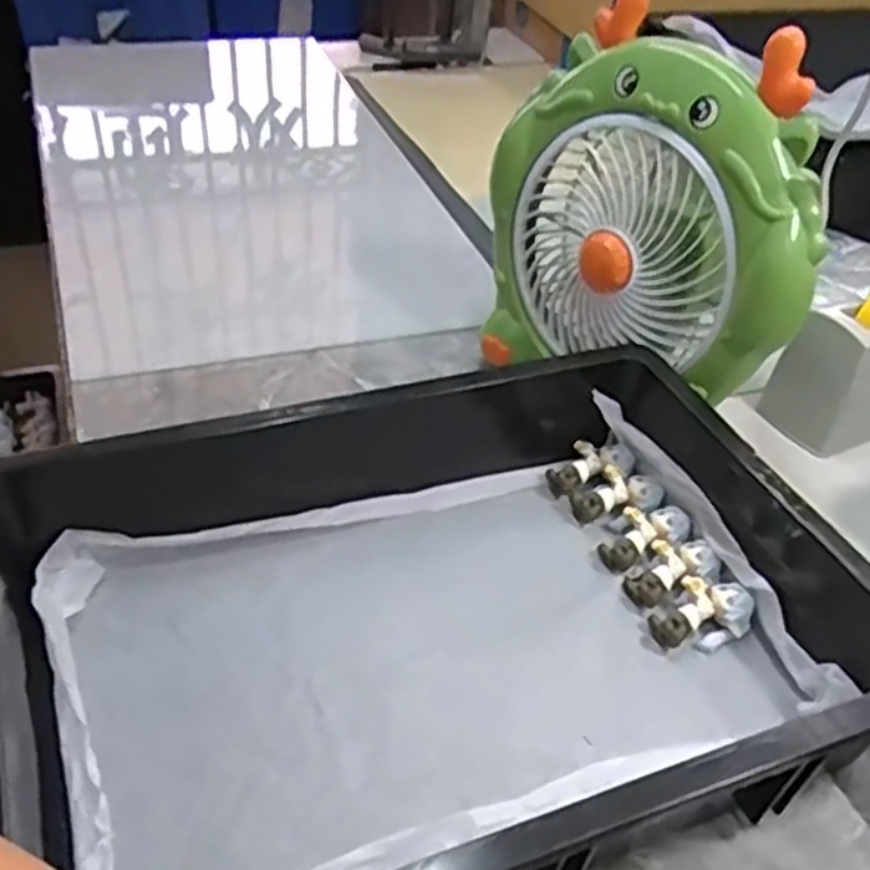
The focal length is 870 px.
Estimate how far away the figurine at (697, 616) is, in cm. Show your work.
Edge pixels: (647, 621), (754, 601)
Physical span ≈ 6.7 cm
Span in the image = √((754 - 647)² + (621 - 601)²) = 109 px
Distance = focal length · physical span / span in the image = 870 · 6.7 / 109 = 53.5 cm
